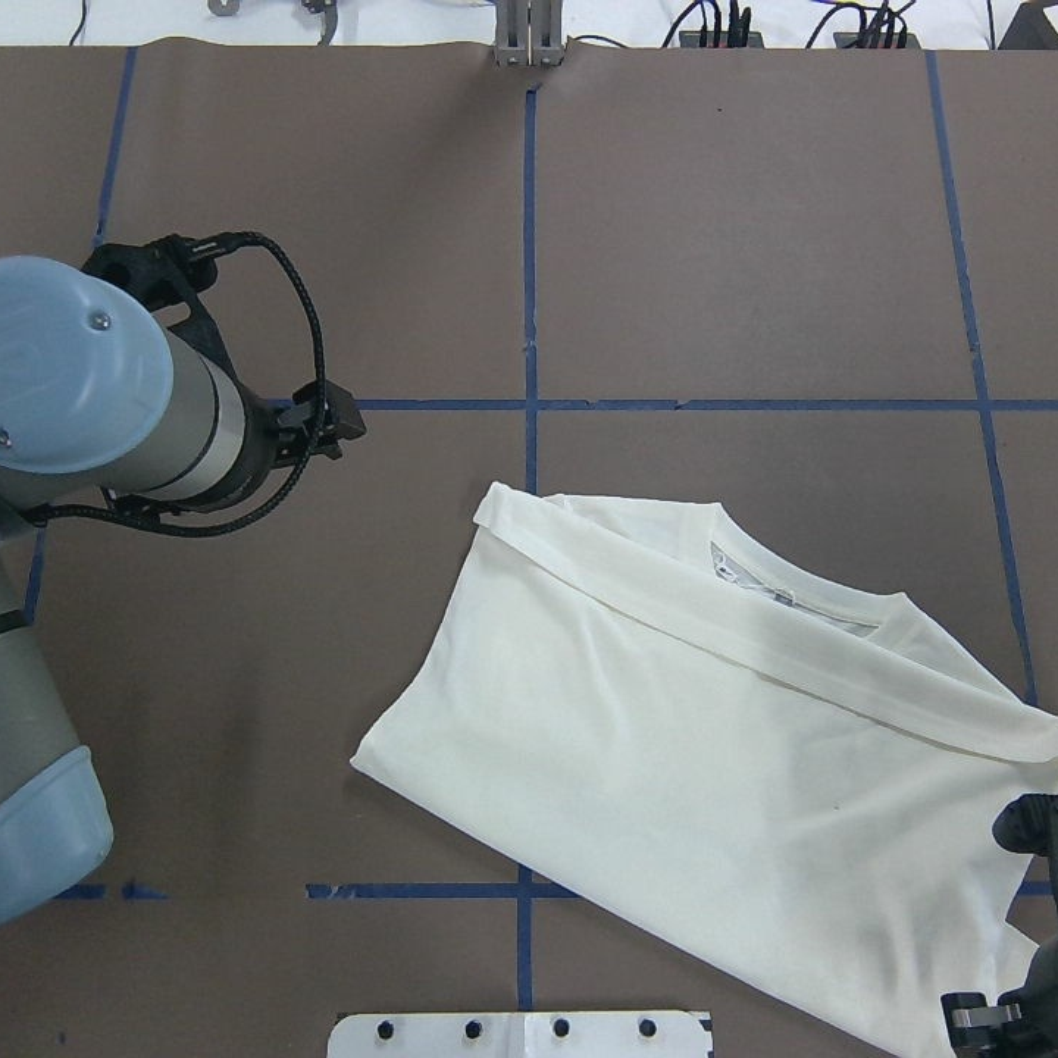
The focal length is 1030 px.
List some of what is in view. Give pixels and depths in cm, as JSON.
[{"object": "aluminium frame post", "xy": [529, 33], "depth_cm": 99.0}]
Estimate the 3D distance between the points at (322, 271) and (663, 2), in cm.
57.2
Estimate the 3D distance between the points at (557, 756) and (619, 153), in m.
0.58
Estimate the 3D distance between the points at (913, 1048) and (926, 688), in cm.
25.4
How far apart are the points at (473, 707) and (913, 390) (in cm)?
47.7
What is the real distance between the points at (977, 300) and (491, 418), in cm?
45.8
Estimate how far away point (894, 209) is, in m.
0.98
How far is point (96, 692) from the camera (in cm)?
80.3
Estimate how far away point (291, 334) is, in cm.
92.7
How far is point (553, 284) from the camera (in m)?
0.94
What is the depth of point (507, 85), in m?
1.02
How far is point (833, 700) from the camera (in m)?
0.80
